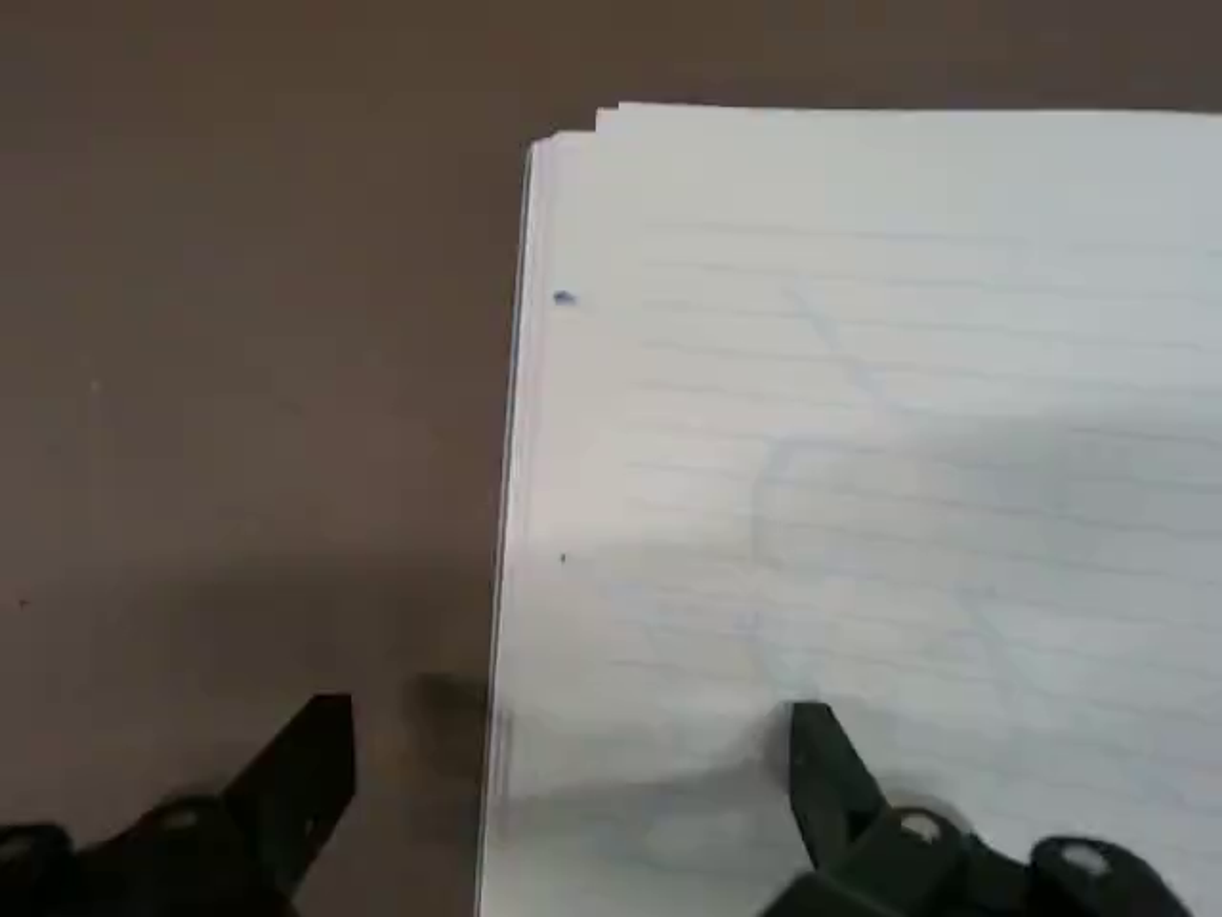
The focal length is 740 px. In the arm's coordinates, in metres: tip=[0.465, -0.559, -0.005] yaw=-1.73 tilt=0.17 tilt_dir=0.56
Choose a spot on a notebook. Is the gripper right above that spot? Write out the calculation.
Notebook: pixel (867, 415)
Going straight down, the gripper lands at: (575, 709)
Gap right in the picture ≈ 0.058 m
Gap up in the picture ≈ 0.061 m
Picture right, in the arm's axes = (cos(yaw), sin(yaw)) = (cos(-1.73), sin(-1.73)) = (-0.159, -0.987)
Picture up, in the arm's axes = (-sin(yaw), cos(yaw)) = (0.987, -0.159)
Move = gap right · picture right + gap up · picture up = 0.058 · (-0.159, -0.987) + 0.061 · (0.987, -0.159) = (0.051, -0.067) m
Goal = tip + move = (0.465, -0.559) + (0.051, -0.067) = (0.516, -0.626) m
Length of the move = √(0.051² + (-0.067)²) = 0.084 m
Lined up (within 0.02 m)? 0.084 ≥ 0.02, so no
